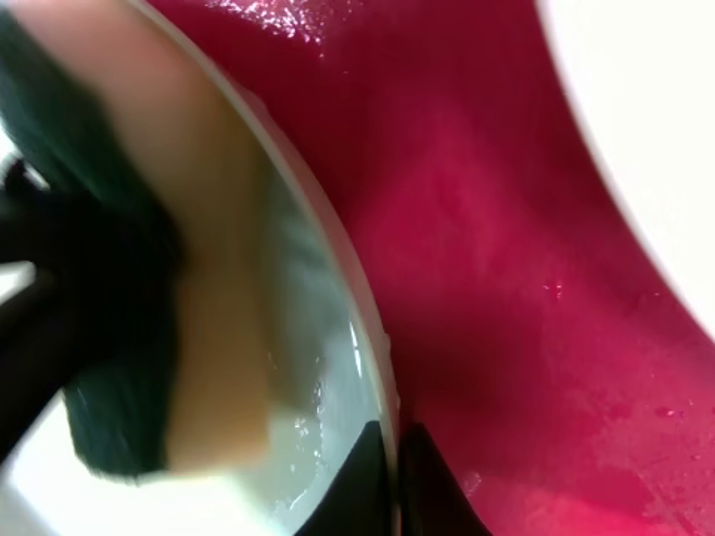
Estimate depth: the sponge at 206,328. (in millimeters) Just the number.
102
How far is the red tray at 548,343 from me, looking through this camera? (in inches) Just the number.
3.3
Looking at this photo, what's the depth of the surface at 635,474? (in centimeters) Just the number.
8.1
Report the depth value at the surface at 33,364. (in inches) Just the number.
3.4
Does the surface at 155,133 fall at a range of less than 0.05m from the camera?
Nope.
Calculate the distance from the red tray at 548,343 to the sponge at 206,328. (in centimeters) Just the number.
6.7
